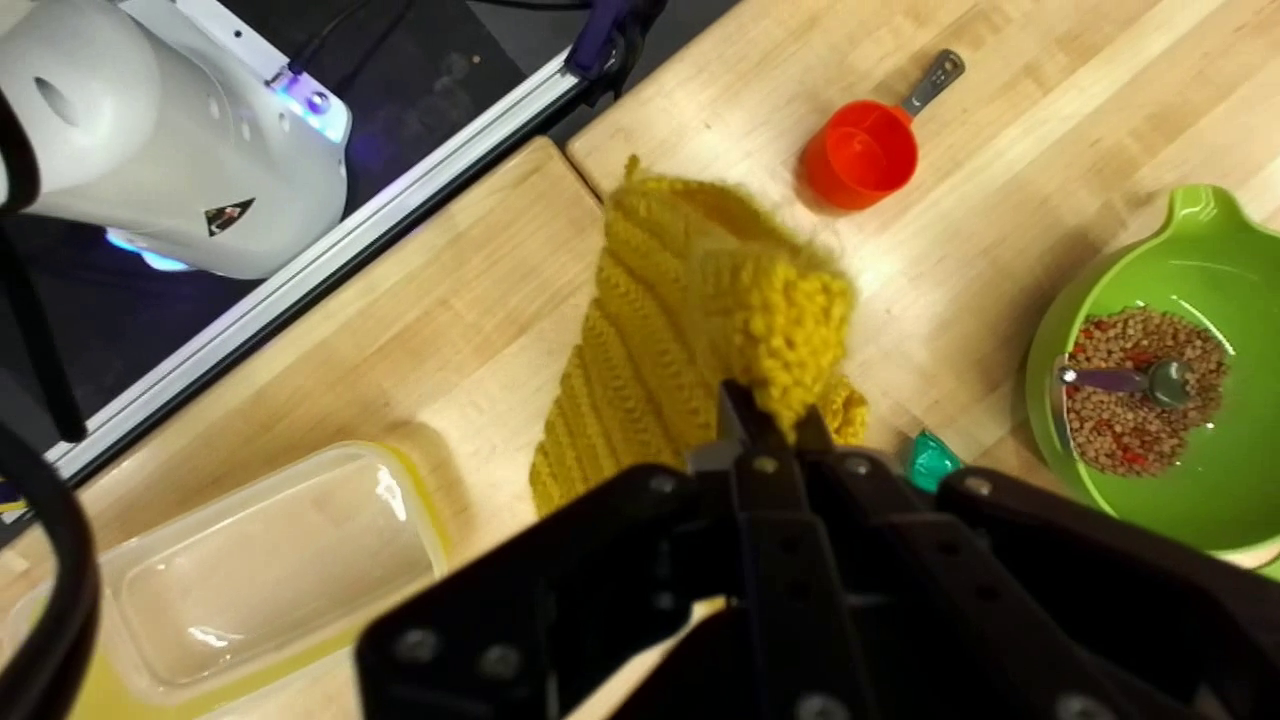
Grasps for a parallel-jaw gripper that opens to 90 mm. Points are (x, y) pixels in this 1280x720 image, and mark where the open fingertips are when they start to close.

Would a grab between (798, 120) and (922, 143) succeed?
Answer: Yes

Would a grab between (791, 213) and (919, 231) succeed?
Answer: No

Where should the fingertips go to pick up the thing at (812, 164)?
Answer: [[817, 108], [893, 210]]

